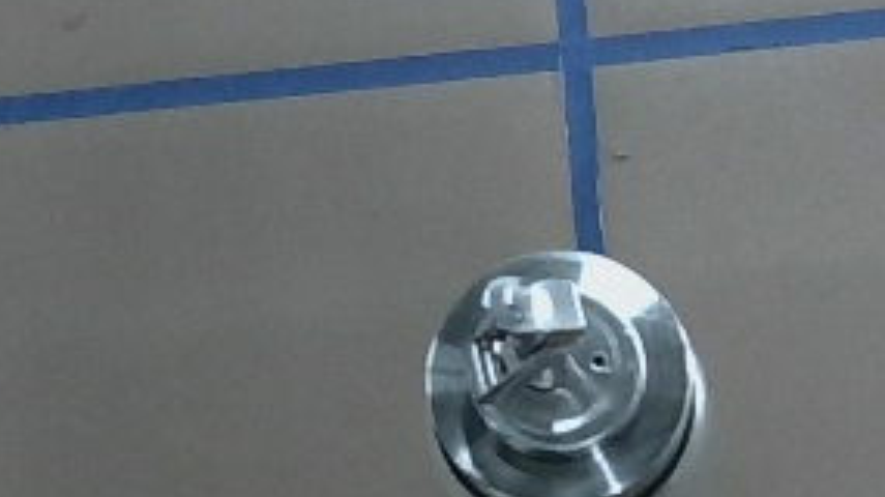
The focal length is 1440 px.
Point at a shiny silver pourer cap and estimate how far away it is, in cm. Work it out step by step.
Position in the image: (563, 371)
Edge pixels: (465, 484), (656, 293)
Size in the image = √((656 - 465)² + (484 - 293)²) = 270 px
Actual size ≈ 5.2 cm
Depth = focal length · actual size / size in the image = 1440 · 5.2 / 270 = 27.7 cm
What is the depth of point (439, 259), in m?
0.455
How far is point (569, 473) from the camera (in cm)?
27.0
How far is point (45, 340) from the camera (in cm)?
45.4
